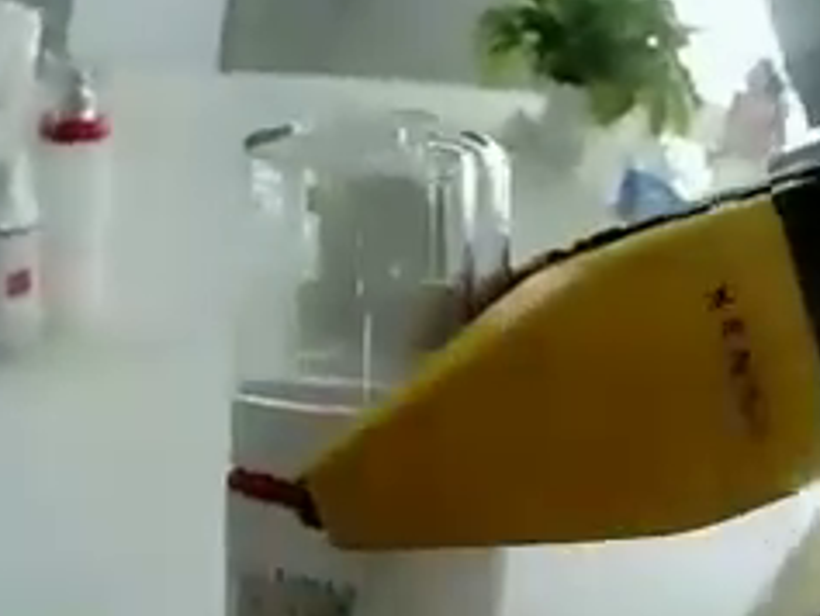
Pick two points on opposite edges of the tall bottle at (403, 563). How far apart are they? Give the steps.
True span ~ 2.9 cm
Endpoints: (229, 560), (498, 566)
Span in pixels = sqrt((498 - 229)**2 + (566 - 560)**2) = 269 px
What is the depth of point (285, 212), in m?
0.075
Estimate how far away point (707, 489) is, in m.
0.054
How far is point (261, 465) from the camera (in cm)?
7.5
